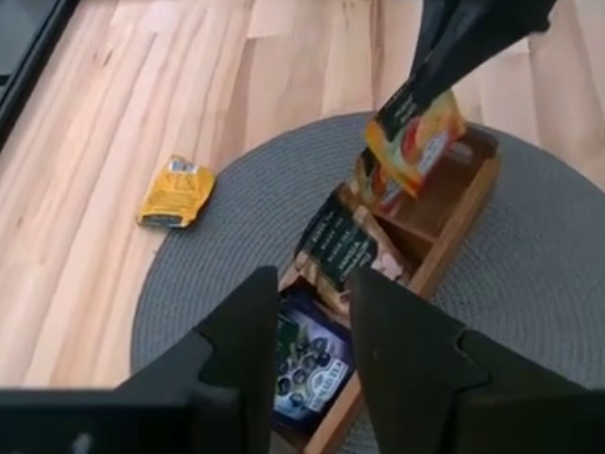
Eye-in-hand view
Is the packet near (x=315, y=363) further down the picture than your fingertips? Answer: yep
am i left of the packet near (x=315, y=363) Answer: yep
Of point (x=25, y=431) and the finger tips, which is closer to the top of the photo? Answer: the finger tips
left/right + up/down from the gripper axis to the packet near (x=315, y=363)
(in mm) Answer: right 16 mm / down 130 mm
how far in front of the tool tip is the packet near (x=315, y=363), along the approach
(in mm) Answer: around 146 mm
